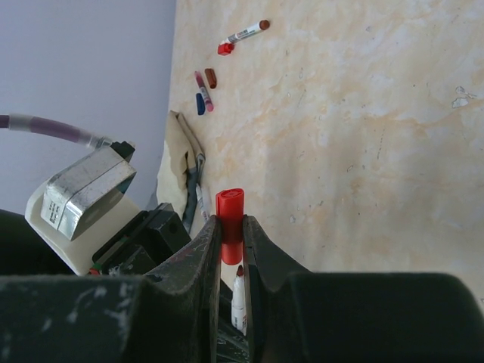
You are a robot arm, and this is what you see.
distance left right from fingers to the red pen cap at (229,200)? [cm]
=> Left 0.2 cm.
